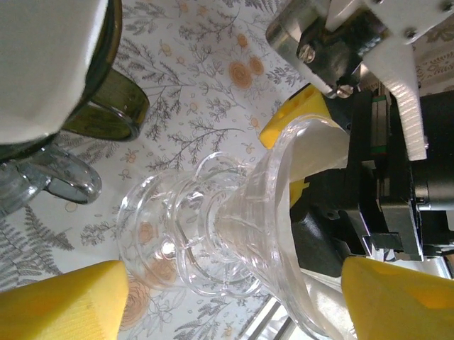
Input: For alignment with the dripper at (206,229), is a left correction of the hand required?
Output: Yep.
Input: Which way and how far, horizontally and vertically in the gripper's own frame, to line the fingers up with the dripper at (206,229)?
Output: Left: 3 centimetres, then down: 11 centimetres.
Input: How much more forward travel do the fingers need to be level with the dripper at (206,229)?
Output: 16 centimetres.
